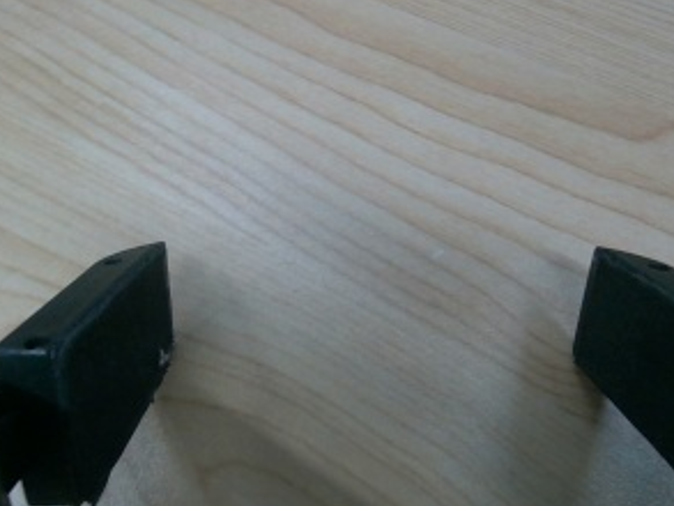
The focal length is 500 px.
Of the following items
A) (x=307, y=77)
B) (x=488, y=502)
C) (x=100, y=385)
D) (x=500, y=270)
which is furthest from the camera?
(x=307, y=77)

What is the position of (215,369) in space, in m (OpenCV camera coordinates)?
(-0.024, 0.023, 0.099)

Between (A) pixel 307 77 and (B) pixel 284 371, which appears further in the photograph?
(A) pixel 307 77

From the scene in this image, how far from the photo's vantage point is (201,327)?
0.337 feet

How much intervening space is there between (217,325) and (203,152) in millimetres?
45

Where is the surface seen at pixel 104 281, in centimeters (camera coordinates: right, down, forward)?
(-3.5, 0.4, 7.4)

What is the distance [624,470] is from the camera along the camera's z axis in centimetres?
9.3

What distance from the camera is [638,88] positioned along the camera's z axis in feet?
0.449

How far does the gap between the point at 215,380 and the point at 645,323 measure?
7.5 centimetres

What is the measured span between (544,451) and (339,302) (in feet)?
0.158

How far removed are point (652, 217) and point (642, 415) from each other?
60mm

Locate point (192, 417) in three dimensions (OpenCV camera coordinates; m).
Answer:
(-0.028, 0.032, 0.095)

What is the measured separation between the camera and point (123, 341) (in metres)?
0.073

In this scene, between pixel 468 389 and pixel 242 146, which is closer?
pixel 468 389

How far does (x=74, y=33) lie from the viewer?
142mm

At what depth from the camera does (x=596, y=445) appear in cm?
9.5

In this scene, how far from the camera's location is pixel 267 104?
0.430 ft

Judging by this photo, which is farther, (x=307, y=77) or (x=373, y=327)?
(x=307, y=77)

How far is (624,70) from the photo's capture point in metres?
0.140

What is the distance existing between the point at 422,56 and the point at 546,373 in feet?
0.297

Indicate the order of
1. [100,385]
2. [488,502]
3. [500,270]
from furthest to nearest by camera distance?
[500,270] > [488,502] > [100,385]

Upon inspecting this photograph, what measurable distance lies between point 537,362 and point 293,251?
5.6cm

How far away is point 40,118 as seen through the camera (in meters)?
0.127
